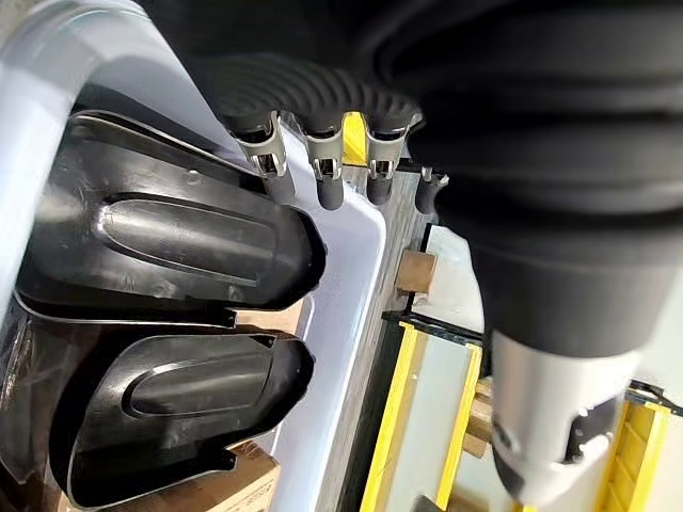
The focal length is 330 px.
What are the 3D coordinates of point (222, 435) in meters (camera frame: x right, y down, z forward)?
(-0.145, 0.185, 0.385)

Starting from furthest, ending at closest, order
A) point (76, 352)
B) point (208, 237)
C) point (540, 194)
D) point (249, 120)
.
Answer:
point (208, 237), point (76, 352), point (249, 120), point (540, 194)

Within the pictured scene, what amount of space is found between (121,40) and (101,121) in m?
0.101

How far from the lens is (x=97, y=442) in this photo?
0.275m

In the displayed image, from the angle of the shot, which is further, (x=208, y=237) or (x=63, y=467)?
(x=208, y=237)

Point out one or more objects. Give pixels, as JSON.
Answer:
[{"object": "box wall", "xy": [343, 309]}]

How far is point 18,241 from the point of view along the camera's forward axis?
137mm

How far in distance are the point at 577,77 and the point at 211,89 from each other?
0.268 ft

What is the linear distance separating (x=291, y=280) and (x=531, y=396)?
1.261 feet

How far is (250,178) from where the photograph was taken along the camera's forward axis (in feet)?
1.093

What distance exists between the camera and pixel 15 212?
132mm

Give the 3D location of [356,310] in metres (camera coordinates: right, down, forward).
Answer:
(0.011, 0.051, 0.476)

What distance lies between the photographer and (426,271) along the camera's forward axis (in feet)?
4.236

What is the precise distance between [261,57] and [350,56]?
0.021 meters

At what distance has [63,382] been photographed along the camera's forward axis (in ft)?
0.885

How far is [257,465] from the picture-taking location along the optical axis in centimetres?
43.7

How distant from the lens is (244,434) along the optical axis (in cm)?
40.9

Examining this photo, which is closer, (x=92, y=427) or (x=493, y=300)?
(x=493, y=300)
